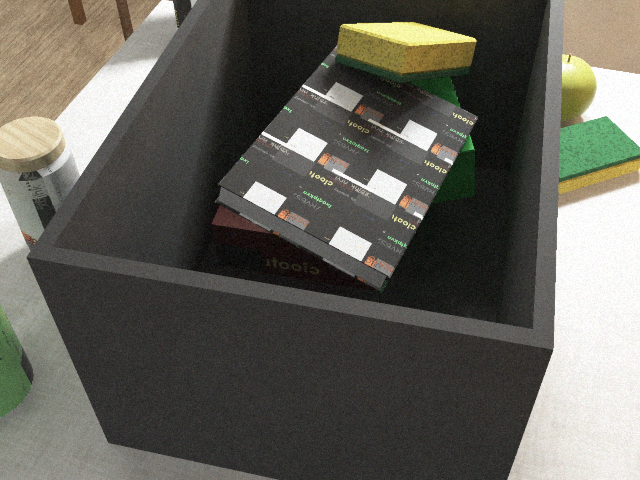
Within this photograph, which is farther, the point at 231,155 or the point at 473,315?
the point at 231,155

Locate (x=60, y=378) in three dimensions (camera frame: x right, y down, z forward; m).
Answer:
(-0.220, 0.117, 0.648)

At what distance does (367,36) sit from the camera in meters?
0.599

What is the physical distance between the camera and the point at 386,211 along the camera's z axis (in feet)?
1.774

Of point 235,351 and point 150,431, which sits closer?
point 235,351

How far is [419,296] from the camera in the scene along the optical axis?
0.699 meters

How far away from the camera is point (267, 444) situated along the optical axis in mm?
545

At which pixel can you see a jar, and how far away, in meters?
(35, 172), 0.642 meters

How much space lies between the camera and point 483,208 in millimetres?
776

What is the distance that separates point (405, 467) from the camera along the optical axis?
0.523 m

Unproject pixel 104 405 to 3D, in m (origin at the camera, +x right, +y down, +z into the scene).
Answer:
(-0.158, 0.121, 0.560)

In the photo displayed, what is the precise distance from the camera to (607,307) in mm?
691

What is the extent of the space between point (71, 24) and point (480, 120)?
237.7 cm

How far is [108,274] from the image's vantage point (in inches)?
17.29

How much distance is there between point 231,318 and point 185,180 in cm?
23.9

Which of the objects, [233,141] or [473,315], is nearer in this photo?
[473,315]

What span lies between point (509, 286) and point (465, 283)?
11.9cm

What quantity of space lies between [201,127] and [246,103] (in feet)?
0.433
